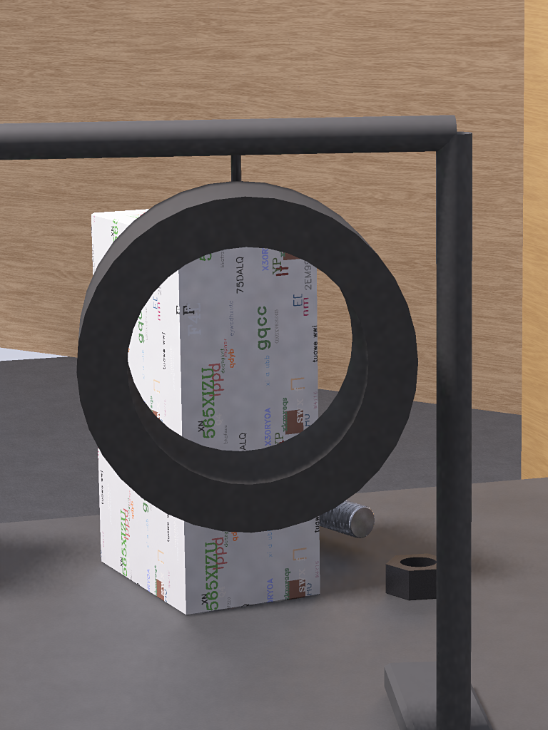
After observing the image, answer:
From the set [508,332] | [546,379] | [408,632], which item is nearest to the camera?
[408,632]

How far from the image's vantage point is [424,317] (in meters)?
4.925

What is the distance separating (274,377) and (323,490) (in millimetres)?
251

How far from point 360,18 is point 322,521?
3922mm

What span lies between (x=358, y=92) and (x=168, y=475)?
14.061 feet

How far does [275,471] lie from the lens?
28.29 inches

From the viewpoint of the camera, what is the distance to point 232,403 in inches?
37.40

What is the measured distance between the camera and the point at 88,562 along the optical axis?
1.042 metres

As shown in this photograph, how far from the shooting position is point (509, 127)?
4720 millimetres

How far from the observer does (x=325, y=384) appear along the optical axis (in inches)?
201.48

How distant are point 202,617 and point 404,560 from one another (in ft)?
0.322

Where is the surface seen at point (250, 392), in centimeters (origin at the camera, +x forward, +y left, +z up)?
(95.3, 1.0, -1.2)

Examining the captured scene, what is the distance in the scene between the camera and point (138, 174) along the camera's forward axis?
17.567 feet

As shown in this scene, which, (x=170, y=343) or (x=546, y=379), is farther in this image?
(x=546, y=379)

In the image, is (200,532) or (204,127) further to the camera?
(200,532)

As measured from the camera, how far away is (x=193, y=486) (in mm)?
705

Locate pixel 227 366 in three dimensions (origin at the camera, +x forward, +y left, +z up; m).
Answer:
(0.946, 0.020, -0.001)
